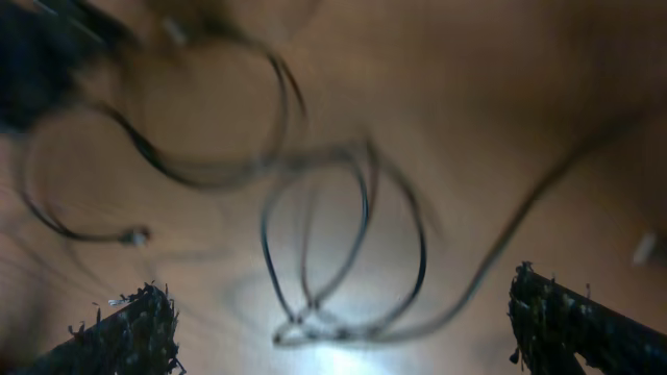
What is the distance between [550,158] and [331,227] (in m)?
0.19

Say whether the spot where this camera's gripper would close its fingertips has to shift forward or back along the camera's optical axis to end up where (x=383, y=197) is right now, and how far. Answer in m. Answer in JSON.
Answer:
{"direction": "forward", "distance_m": 0.202}

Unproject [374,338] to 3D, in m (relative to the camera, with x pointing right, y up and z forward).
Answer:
(0.038, -0.132, 0.293)

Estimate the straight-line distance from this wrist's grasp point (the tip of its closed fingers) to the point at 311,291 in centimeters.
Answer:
22.2

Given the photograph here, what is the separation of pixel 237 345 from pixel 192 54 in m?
0.30

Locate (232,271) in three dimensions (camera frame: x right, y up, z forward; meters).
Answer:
(-0.094, -0.083, 0.327)

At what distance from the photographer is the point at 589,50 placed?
265 mm

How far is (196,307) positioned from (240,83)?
8.93 inches

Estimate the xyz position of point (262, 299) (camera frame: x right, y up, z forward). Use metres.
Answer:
(-0.064, -0.107, 0.319)

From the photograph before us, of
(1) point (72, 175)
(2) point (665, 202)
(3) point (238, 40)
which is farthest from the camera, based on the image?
(1) point (72, 175)

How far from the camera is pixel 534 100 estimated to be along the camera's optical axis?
27.2cm

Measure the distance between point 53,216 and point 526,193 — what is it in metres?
0.49

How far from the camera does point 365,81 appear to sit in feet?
1.00

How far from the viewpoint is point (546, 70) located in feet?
0.89

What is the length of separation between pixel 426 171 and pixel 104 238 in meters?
0.34

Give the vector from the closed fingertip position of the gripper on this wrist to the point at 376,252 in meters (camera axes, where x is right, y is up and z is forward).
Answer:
(0.041, -0.023, 0.201)

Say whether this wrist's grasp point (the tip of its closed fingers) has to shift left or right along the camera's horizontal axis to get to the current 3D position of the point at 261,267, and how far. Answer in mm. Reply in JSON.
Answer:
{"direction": "left", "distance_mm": 65}

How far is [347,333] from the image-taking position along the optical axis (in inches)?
11.74

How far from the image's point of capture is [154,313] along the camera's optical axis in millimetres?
88

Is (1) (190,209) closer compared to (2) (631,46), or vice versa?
(2) (631,46)

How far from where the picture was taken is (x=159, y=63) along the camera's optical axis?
35.8 cm

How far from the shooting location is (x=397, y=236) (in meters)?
0.29

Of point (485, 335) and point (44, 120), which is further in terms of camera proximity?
point (44, 120)

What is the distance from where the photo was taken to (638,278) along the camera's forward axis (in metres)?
0.25

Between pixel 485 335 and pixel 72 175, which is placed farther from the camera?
pixel 72 175

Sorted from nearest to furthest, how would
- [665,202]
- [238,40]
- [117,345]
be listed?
[117,345] < [665,202] < [238,40]

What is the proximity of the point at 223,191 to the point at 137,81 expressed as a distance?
16.1 centimetres
